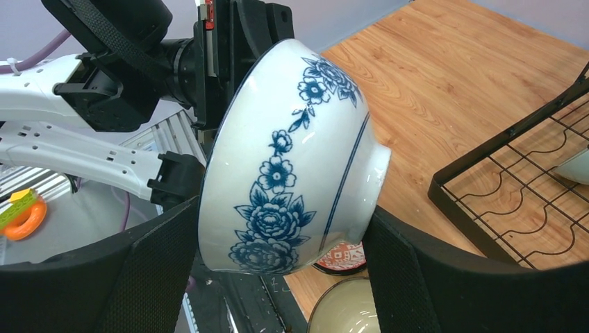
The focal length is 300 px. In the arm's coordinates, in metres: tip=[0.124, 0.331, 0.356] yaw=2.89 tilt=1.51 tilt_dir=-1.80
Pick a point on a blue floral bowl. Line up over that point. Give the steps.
Blue floral bowl: at (297, 166)
Spot straight below the gripper: (279, 203)
Error right in the image ≈ 0.019 m
Error up in the image ≈ -0.015 m (as if seen from straight overhead; perspective puts the point's pixel above the landing spot)
Image right, in the arm's axes = (cos(yaw), sin(yaw)) = (cos(2.89), sin(2.89)) = (-0.969, 0.249)
Image up, in the arm's axes = (-sin(yaw), cos(yaw)) = (-0.249, -0.969)
Move = error right · image right + error up · image up = 0.019 · (-0.969, 0.249) + (-0.015) · (-0.249, -0.969) = (-0.015, 0.019) m
New position = tip + move = (0.124, 0.331) + (-0.015, 0.019) = (0.109, 0.350) m
Length of the move = √((-0.015)² + 0.019²) = 0.024 m
Lined up before moving (within 0.02 m)? 0.024 ≥ 0.02, so no
